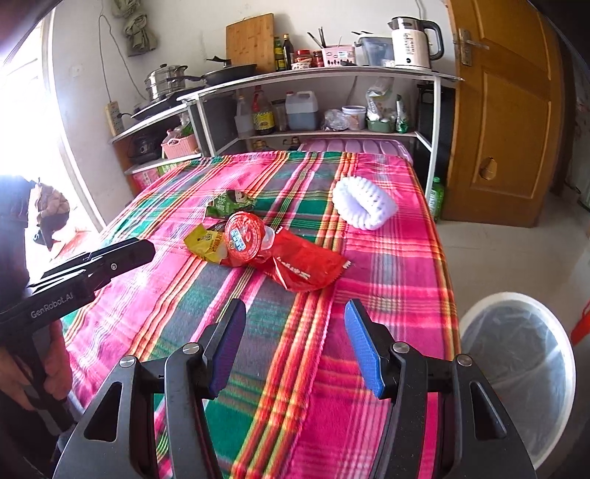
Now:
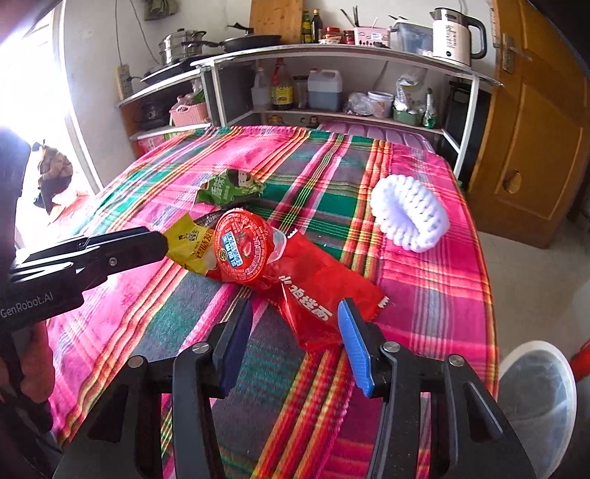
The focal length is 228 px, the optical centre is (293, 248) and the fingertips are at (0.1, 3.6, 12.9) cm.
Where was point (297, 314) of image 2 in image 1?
[284, 272]
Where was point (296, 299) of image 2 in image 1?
[283, 264]
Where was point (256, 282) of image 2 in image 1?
[256, 260]
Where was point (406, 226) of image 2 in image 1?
[360, 213]
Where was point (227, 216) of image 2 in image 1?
[232, 218]
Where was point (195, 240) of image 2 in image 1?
[210, 239]
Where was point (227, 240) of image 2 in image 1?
[234, 233]
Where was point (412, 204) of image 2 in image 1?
[361, 195]
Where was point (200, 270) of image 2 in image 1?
[215, 259]
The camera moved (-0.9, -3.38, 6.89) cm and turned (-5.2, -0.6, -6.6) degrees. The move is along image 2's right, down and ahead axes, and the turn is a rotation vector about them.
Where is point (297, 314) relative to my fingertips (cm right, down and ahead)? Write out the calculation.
Match in image 1: (284, 272)
Lens distortion: small
With the camera's turn undone = (284, 272) rotated by (5.2, 0.6, 6.6) degrees = (285, 250)
Disparity in y = 250 - 314 = -64 px
Pixels from centre = 250 - 248 = 2 px
Depth = (focal length * move down - pixels from centre * move ahead) / disparity = (228 * (-3.38) - 2 * 6.89) / (-64) = (-770.64 - 13.78) / (-64) = -784.42 / (-64) = 12.3 cm
Right of the camera = (x - centre x) * depth / focal length = (297 - 293) * 12.3 / 228 = 0.2 cm
Down from the camera = (y - centre y) * depth / focal length = (314 - 248) * 12.3 / 228 = 3.6 cm
Offset = (right, down, depth) - fingertips = (0.2, 3.6, 12.3) - (0.1, 3.6, 12.9) = (0.1, 0.0, -0.6) cm
Would the fingertips close on that exact spot? yes
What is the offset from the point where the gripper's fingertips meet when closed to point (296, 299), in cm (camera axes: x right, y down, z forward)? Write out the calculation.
Match in image 1: (283, 264)
Lens distortion: small
With the camera's turn undone = (283, 264) rotated by (5.2, 0.6, 6.6) degrees = (285, 242)
Disparity in y = 242 - 299 = -57 px
Pixels from centre = 242 - 248 = -6 px
Depth = (focal length * move down - pixels from centre * move ahead) / disparity = (228 * (-3.38) - (-6) * 6.89) / (-57) = (-770.64 - (-41.34)) / (-57) = -729.3 / (-57) = 12.8 cm
Right of the camera = (x - centre x) * depth / focal length = (296 - 293) * 12.8 / 228 = 0.2 cm
Down from the camera = (y - centre y) * depth / focal length = (299 - 248) * 12.8 / 228 = 2.9 cm
Offset = (right, down, depth) - fingertips = (0.2, 2.9, 12.8) - (0.1, 3.6, 12.9) = (0.1, -0.7, -0.1) cm
Would the fingertips close on that exact spot? yes
